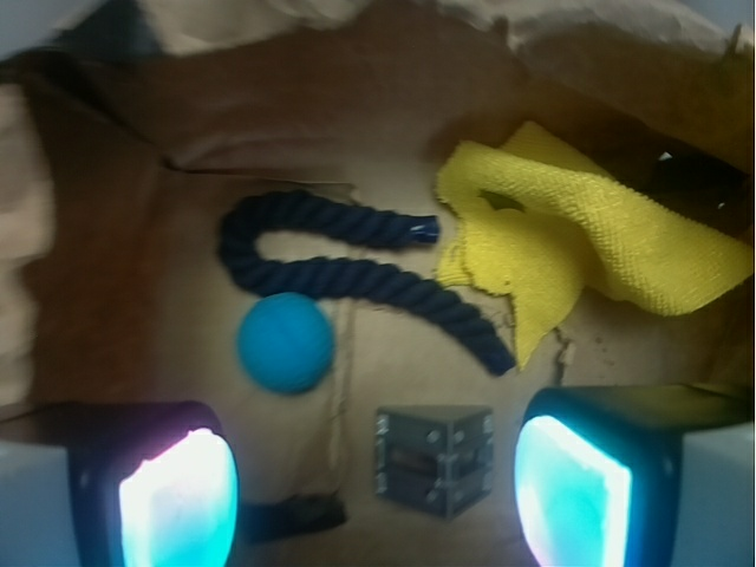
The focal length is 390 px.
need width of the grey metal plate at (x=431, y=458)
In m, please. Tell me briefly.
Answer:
The grey metal plate at (x=431, y=458): about 0.066 m.
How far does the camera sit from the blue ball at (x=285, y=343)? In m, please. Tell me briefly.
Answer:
Somewhere near 0.190 m.
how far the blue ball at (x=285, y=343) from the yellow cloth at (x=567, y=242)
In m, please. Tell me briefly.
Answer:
It's about 0.156 m.
